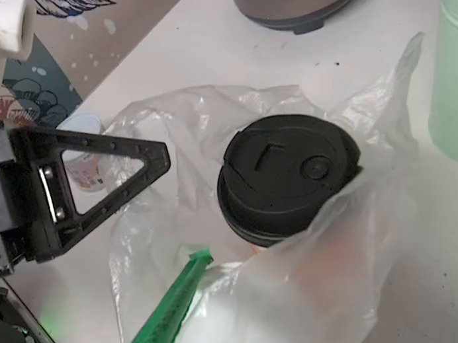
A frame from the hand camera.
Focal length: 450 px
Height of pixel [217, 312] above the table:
25 centimetres
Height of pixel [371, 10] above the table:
0 centimetres
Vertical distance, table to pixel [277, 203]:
18 centimetres
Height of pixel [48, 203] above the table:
24 centimetres
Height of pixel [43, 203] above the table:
24 centimetres
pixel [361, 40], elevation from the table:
0 centimetres
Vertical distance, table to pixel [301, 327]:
23 centimetres
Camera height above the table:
39 centimetres
